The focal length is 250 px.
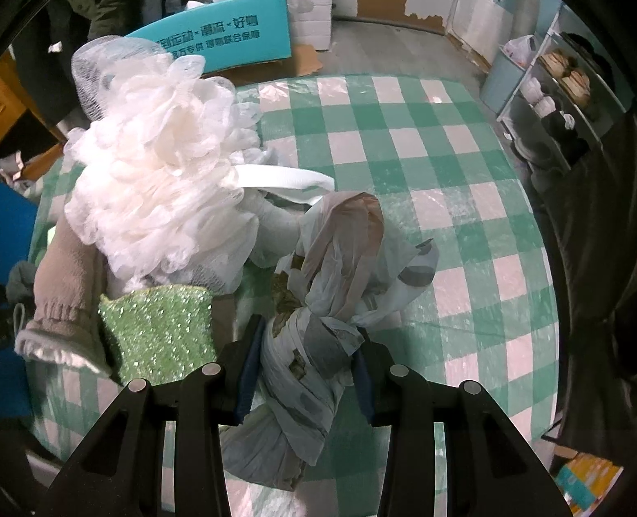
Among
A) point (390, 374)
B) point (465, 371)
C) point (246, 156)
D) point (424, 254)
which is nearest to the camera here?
point (390, 374)

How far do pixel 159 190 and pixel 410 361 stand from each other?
0.188 metres

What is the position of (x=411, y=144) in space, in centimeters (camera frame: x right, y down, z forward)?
(8.9, -10.8, 20.9)

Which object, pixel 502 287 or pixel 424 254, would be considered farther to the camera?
pixel 502 287

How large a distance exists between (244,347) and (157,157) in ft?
0.297

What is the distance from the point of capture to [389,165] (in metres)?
0.206

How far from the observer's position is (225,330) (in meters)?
0.171

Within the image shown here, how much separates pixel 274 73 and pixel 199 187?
42.2 cm

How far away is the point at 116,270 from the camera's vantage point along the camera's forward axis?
0.343 ft

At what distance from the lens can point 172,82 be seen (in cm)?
8.4

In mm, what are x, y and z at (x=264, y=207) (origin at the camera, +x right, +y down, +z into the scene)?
(-34, -32, 154)

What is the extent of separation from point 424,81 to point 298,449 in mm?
341

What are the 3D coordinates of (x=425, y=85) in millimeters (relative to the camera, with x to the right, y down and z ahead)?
(124, -195, 218)

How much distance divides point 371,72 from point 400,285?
1.020 meters

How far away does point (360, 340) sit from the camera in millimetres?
98

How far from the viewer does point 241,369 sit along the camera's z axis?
3.02 inches

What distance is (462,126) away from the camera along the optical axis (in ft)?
0.677

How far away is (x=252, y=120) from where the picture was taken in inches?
5.09

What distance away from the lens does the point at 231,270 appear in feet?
0.411

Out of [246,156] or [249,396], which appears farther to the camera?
[246,156]

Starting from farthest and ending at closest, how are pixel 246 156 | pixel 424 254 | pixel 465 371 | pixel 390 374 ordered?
pixel 465 371 → pixel 246 156 → pixel 424 254 → pixel 390 374

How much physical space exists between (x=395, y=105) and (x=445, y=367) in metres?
0.245

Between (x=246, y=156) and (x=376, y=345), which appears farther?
(x=246, y=156)
